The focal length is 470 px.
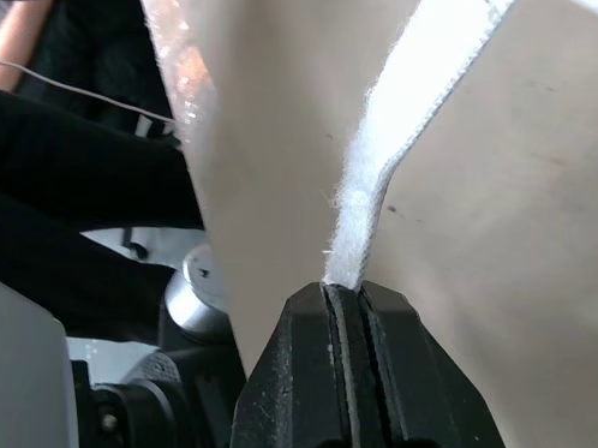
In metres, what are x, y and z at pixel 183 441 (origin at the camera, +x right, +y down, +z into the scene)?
(-0.066, 0.123, 0.259)

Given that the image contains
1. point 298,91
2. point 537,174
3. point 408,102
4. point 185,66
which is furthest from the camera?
point 185,66

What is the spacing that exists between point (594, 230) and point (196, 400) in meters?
0.244

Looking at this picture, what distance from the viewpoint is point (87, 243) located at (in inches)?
29.15

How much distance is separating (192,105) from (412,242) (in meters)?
0.161

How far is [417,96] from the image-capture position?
7.8 cm

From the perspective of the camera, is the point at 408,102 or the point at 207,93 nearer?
the point at 408,102

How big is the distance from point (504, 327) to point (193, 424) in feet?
0.711

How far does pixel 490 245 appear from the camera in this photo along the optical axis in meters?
0.121

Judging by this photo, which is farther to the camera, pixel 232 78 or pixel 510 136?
pixel 232 78

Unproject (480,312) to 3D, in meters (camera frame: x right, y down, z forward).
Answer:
(0.045, 0.022, 0.116)

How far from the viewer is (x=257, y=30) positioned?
234 millimetres

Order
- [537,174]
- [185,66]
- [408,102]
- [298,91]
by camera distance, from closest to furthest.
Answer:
[408,102] < [537,174] < [298,91] < [185,66]

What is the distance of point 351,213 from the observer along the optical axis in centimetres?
9.2

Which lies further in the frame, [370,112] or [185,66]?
[185,66]

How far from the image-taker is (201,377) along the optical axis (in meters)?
0.296

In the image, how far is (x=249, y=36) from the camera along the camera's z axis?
23.7cm

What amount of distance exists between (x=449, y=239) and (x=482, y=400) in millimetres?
71

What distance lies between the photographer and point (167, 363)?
0.993 ft

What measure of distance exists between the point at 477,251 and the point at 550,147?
32 millimetres

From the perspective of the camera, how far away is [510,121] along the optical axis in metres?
0.130

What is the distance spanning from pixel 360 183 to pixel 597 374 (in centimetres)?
6.4

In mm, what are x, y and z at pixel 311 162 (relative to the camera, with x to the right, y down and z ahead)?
(5, -22, 176)
